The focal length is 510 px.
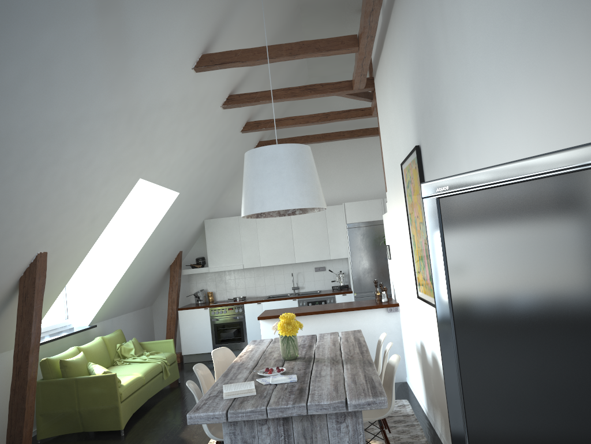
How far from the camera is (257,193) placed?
3868 mm

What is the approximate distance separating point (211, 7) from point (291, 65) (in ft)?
11.1

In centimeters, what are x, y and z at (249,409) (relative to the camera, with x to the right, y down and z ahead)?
(-26, 105, 288)

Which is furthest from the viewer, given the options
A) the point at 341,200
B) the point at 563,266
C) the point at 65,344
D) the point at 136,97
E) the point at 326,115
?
the point at 341,200

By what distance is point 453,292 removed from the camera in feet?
2.96

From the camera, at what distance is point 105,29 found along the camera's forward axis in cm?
346

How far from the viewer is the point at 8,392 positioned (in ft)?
16.7

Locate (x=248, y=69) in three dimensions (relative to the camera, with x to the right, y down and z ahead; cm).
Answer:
(-58, -188, 631)

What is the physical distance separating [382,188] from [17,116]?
22.2ft

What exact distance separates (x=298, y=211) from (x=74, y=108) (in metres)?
1.93

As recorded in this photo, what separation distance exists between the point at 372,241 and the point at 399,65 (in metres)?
4.41

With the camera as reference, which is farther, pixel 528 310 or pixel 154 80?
pixel 154 80

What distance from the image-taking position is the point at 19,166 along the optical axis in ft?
11.6

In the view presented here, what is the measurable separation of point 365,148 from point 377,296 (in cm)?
369

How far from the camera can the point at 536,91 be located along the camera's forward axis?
1.69 m

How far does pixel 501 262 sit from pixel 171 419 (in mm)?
5357

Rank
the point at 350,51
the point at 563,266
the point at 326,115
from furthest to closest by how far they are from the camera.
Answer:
the point at 326,115
the point at 350,51
the point at 563,266

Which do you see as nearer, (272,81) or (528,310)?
(528,310)

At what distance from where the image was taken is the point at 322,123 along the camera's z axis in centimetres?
757

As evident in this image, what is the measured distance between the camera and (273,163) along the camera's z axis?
386 centimetres

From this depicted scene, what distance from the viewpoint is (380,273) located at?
27.2 ft

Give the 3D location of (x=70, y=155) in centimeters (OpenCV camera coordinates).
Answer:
(-176, -52, 400)

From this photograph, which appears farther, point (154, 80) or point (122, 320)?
point (122, 320)
